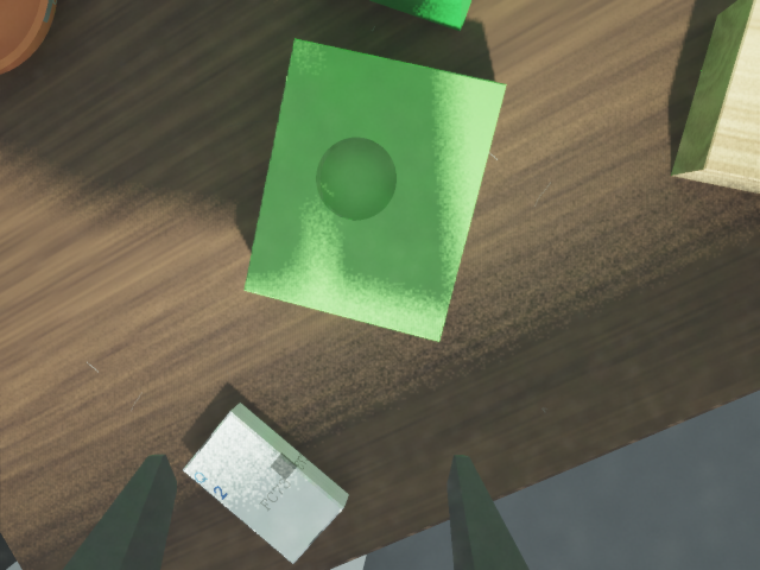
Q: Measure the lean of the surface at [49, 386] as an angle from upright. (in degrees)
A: around 90°
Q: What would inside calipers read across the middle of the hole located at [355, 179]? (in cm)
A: around 2.6 centimetres
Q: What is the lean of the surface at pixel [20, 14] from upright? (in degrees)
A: around 90°
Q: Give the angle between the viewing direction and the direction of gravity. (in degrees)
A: around 10°
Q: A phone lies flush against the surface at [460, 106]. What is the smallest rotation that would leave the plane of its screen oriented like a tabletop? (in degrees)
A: around 0°
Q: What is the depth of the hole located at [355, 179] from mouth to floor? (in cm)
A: around 0.6 centimetres
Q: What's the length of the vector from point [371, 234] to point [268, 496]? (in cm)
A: around 10.8 centimetres
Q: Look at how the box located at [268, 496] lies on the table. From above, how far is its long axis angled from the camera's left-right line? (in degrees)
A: around 39°
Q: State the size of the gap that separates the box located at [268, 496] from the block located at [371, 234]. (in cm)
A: around 4.9 centimetres
